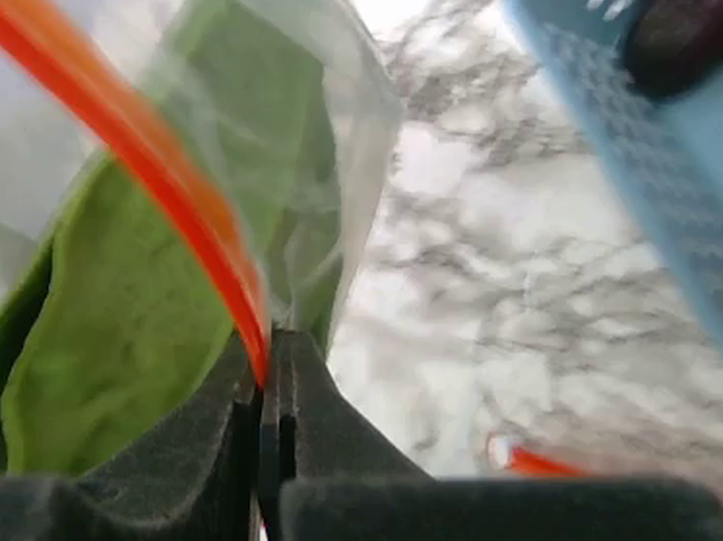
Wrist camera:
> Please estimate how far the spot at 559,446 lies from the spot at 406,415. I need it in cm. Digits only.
9.6
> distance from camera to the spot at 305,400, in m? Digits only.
0.103
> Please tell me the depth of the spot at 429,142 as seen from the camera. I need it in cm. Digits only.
44.2
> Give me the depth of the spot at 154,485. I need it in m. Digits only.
0.075
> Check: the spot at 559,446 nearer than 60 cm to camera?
Yes.
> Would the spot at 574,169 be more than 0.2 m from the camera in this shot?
Yes.
